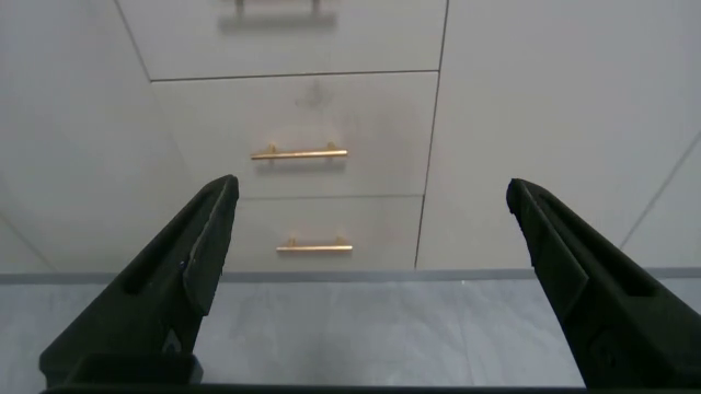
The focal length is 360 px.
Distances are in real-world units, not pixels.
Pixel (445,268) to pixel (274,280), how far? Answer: Just about 42.6 cm.
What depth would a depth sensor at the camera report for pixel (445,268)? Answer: I'd estimate 88.9 cm.
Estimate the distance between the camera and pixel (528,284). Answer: Its depth is about 85.1 cm.
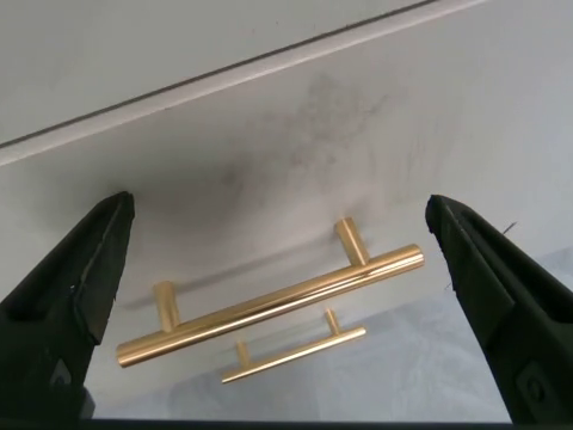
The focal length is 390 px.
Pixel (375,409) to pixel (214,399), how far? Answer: Just about 24.0 cm.
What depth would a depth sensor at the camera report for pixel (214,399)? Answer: I'd estimate 59.9 cm.
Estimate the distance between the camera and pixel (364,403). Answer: Its depth is about 58.3 cm.
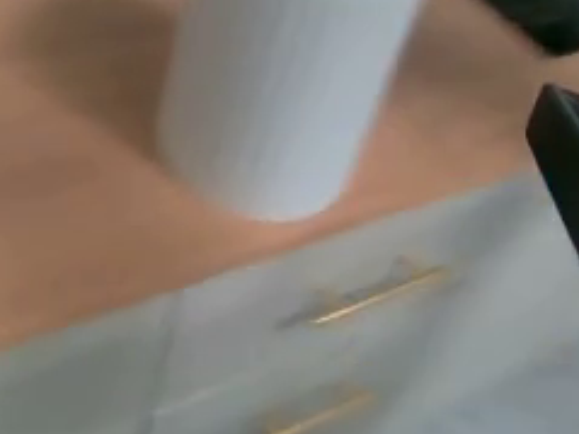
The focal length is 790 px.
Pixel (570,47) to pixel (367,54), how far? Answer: Just about 45.8 cm.
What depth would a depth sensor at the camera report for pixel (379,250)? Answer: I'd estimate 72.3 cm.
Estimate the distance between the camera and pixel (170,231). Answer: Its depth is about 54.2 cm.
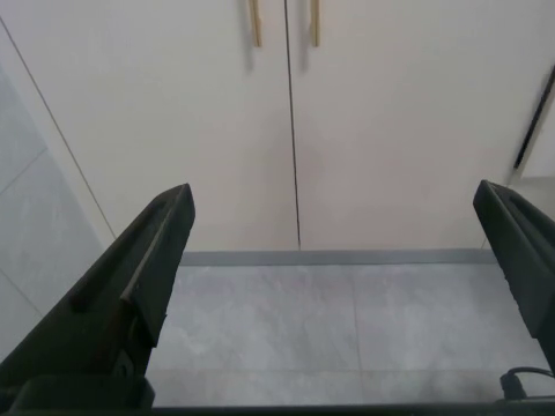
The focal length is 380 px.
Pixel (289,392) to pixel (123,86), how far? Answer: Just about 64.4 cm.
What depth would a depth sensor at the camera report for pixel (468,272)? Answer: I'd estimate 93.0 cm.
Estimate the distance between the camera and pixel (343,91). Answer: Its depth is about 60.8 cm.
